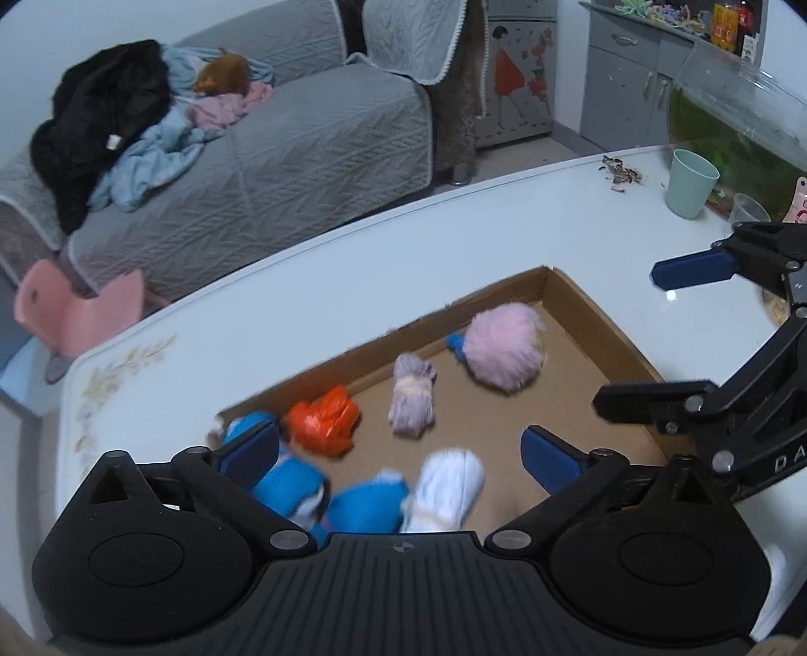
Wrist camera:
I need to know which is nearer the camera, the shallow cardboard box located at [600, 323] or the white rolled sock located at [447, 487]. Pretty sure it's the white rolled sock.
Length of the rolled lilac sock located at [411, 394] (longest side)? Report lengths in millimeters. Somewhere around 59 mm.
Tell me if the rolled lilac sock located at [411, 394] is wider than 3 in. No.
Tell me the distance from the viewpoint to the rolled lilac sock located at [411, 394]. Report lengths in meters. 0.277 m.
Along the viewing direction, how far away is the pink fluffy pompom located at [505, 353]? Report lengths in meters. That's 0.269 m.
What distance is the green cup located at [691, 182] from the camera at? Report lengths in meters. Looks like 0.352 m.
